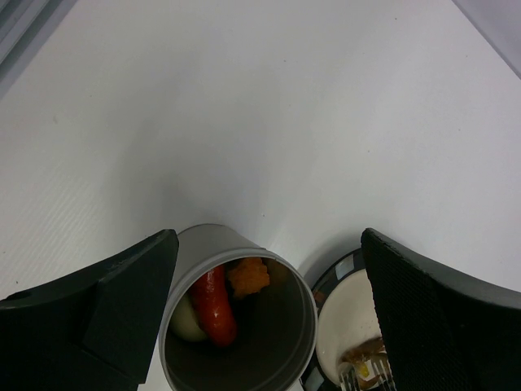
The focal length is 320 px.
### If the camera image were mistakenly flipped horizontally, would the red sausage at 213,305 appear to the left or right of the gripper?
A: right
B: left
A

### Would nudging the red sausage at 213,305 a little to the right in the camera's view make the gap between the red sausage at 213,305 and the gripper smaller or larger?
A: larger
B: smaller
B

